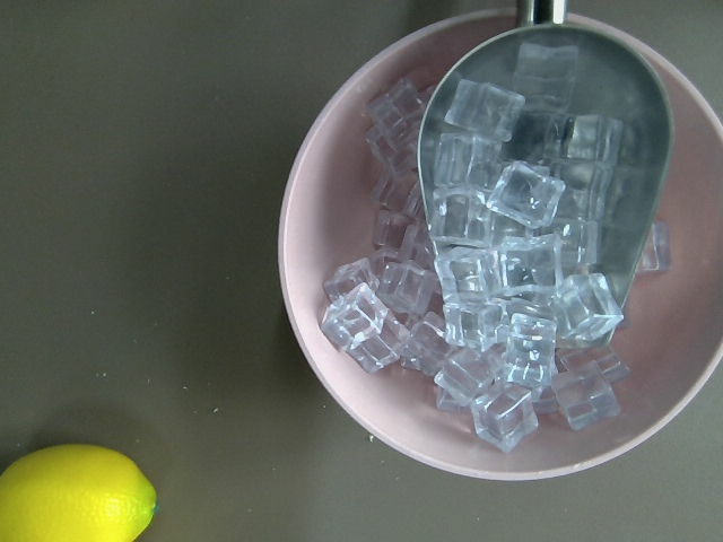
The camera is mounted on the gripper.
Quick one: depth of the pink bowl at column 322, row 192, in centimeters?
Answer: 25.5
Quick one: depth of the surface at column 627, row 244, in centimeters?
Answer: 22.9
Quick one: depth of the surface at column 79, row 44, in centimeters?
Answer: 31.9
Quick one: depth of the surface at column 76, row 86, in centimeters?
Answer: 32.0
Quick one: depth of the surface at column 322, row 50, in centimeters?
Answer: 31.6
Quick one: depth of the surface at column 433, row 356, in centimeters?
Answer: 26.9
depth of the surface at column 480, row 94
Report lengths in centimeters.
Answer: 22.6
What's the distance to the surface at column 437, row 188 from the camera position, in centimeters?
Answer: 23.6
